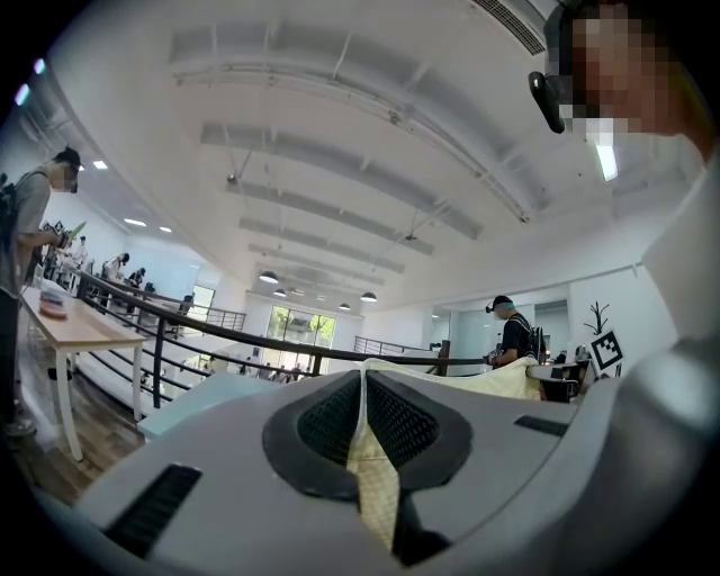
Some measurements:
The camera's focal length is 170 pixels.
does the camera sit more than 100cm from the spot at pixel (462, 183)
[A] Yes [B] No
A

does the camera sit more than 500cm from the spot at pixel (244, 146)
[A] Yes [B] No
B

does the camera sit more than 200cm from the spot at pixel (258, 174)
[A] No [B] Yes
B

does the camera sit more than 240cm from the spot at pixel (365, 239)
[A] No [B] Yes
B

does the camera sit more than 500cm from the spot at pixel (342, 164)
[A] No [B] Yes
A

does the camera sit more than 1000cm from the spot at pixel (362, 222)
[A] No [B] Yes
A

